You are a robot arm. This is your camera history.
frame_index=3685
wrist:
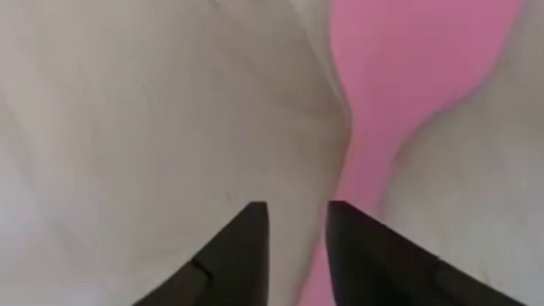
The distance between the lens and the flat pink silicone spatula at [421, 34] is 10.9 centimeters.
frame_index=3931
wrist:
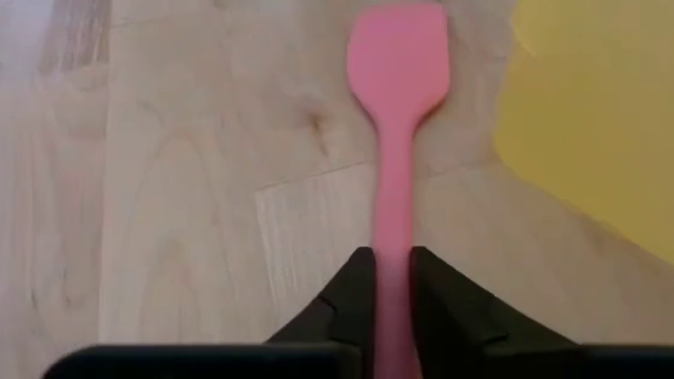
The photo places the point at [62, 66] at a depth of 13.1 centimeters.
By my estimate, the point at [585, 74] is 12.6 centimeters from the camera.
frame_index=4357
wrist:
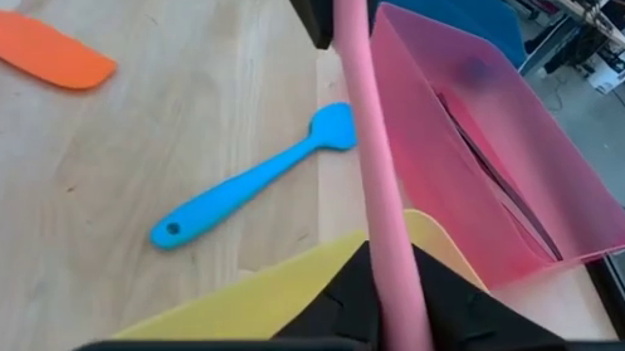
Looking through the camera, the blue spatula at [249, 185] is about 24.4 centimeters away.
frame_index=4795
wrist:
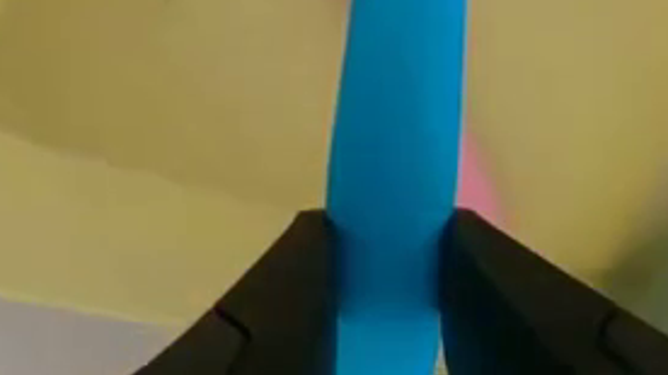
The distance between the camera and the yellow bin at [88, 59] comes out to 21.9 centimeters.
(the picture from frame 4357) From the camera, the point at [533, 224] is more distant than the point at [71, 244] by 19.3 centimeters.
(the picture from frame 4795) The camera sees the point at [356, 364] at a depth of 10.7 centimeters.
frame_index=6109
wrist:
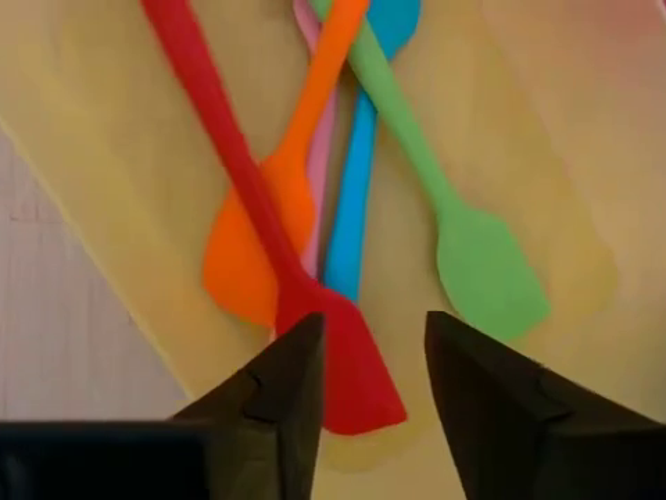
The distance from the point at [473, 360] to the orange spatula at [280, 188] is 11.7 centimeters.
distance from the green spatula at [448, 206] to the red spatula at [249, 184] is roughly 8.6 centimeters
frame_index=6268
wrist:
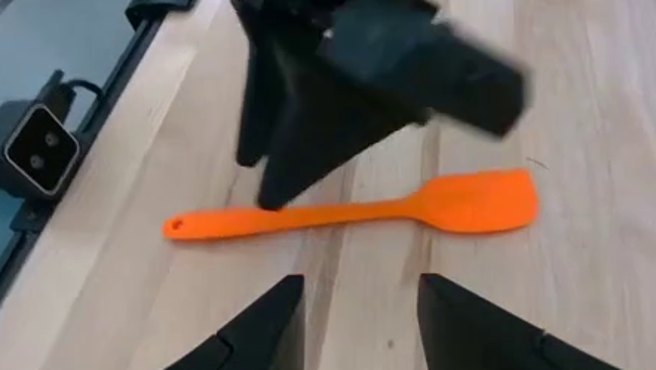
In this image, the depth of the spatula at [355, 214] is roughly 26.9 centimeters.
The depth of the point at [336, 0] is 18.3 centimeters.
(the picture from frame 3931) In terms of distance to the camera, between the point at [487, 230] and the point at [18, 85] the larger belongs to the point at [18, 85].
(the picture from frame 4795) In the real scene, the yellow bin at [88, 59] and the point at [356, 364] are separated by 14.6 centimeters, point to point.
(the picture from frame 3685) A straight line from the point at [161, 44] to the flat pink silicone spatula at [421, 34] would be 6.7 centimeters long.
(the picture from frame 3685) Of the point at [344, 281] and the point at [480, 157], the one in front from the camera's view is the point at [344, 281].
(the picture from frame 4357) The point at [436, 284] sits 7.6 centimeters from the camera.
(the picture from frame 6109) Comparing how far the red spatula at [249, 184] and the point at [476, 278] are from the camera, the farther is the point at [476, 278].
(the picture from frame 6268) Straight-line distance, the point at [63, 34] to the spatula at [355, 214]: 207.5 centimeters.
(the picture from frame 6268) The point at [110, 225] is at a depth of 28.5 centimeters.
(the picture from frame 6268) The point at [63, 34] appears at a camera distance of 192.7 centimeters.
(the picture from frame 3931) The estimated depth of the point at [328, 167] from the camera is 11.2 centimeters.
